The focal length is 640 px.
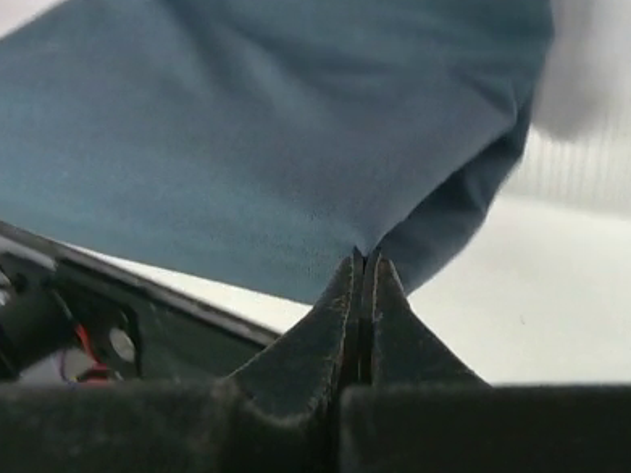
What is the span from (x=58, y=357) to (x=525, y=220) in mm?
512

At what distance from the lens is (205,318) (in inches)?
19.01

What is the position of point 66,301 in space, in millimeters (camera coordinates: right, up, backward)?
(-217, -55, -593)

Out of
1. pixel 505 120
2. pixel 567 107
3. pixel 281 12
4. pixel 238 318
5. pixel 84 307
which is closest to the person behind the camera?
pixel 505 120

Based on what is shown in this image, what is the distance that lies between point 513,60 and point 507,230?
0.09 meters

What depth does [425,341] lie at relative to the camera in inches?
3.68

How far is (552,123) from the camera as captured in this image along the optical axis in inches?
10.41

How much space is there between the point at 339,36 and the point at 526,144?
0.318 ft

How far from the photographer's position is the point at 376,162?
0.19 meters

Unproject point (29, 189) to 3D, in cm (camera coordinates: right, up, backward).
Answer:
(-9.7, 1.7, -22.9)

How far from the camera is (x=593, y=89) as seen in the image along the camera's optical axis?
0.813ft

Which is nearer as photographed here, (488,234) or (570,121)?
(570,121)

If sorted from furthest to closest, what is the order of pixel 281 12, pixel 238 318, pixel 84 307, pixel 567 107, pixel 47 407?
pixel 84 307 → pixel 238 318 → pixel 281 12 → pixel 567 107 → pixel 47 407

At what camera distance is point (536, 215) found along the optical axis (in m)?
0.29

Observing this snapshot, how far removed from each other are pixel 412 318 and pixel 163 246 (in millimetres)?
113

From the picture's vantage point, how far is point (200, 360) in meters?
0.51

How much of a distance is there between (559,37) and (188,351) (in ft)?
1.22

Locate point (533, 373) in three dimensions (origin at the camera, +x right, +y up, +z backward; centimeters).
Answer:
(11.4, -7.2, -32.5)

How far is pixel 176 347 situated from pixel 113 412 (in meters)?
0.50

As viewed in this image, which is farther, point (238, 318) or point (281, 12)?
point (238, 318)

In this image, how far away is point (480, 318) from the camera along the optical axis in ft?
1.09

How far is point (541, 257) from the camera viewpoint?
0.29 m

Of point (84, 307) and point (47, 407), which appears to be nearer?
point (47, 407)
